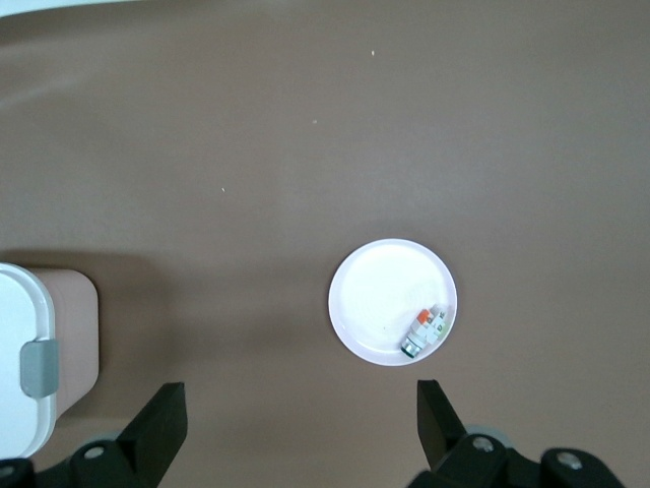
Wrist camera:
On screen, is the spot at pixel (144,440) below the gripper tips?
Yes.
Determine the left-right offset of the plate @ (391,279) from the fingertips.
My estimate is 11.0 centimeters right.
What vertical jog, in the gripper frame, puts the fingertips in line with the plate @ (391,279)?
The gripper should go 3.8 centimeters down.
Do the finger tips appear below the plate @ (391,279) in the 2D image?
Yes.
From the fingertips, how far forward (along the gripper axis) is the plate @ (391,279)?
About 41.4 centimeters, forward only.
